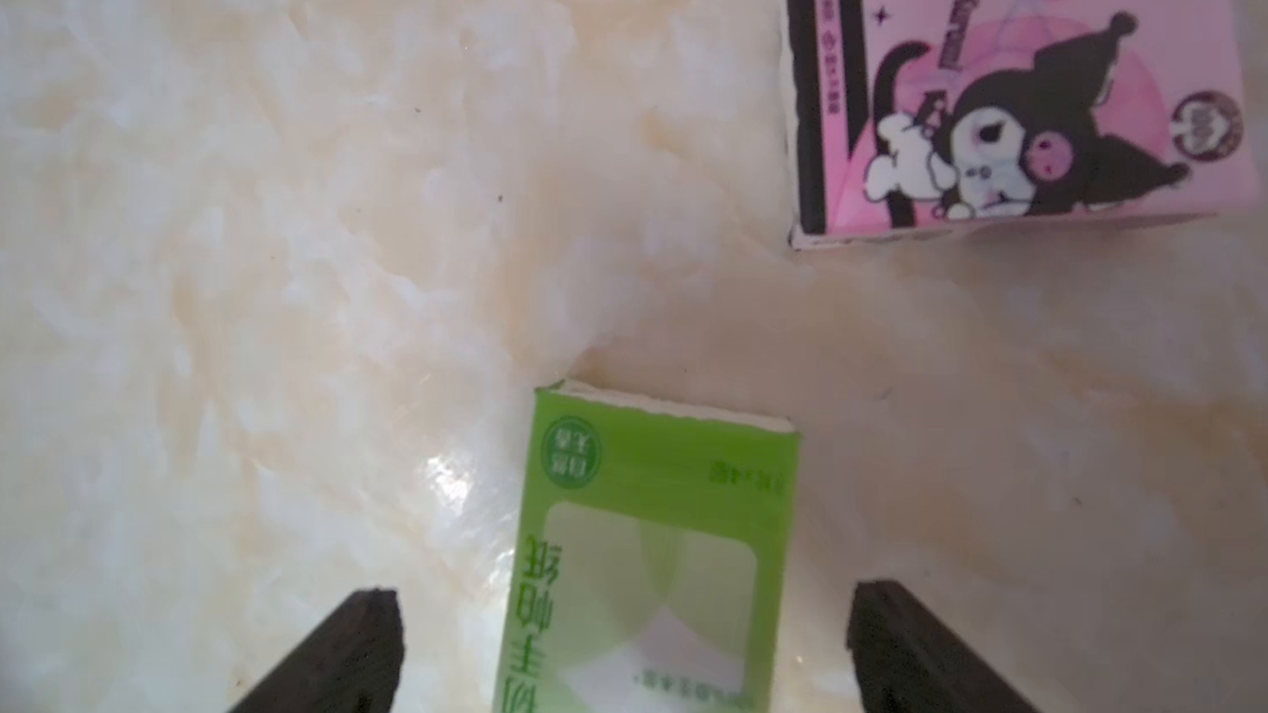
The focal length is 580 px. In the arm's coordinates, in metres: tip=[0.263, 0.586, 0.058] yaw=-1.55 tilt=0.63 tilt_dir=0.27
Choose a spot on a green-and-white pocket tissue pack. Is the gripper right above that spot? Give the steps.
Green-and-white pocket tissue pack: at (645, 602)
Where the gripper would land: (628, 614)
Gap right in the image ≈ 0.003 m
Gap up in the image ≈ 0.002 m
Image right, in the arm's axes = (cos(yaw), sin(yaw)) = (cos(-1.55), sin(-1.55)) = (0.021, -1.000)
Image up, in the arm's axes = (-sin(yaw), cos(yaw)) = (1.000, 0.021)
Move = gap right × image right + gap up × image up = 0.003 × (0.021, -1.000) + 0.002 × (1.000, 0.021) = (0.002, -0.003) m
Goal = tip + move = (0.263, 0.586) + (0.002, -0.003) = (0.265, 0.583) m
Distance to move = √(0.002² + (-0.003)²) = 0.004 m
Lined up (within 0.02 m)? 0.004 < 0.02, so yes
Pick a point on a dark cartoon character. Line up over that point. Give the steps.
Dark cartoon character: at (1012, 79)
Where the gripper would land: (628, 614)
Gap right in the image ≈ 0.069 m
Gap up in the image ≈ 0.088 m
Image right, in the arm's axes = (cos(yaw), sin(yaw)) = (cos(-1.55), sin(-1.55)) = (0.021, -1.000)
Image up, in the arm's axes = (-sin(yaw), cos(yaw)) = (1.000, 0.021)
Move = gap right × image right + gap up × image up = 0.069 × (0.021, -1.000) + 0.088 × (1.000, 0.021) = (0.089, -0.067) m
Goal = tip + move = (0.263, 0.586) + (0.089, -0.067) = (0.352, 0.519) m
Distance to move = √(0.089² + (-0.067)²) = 0.111 m
Lined up already (within 0.02 m)? 0.111 ≥ 0.02, so no
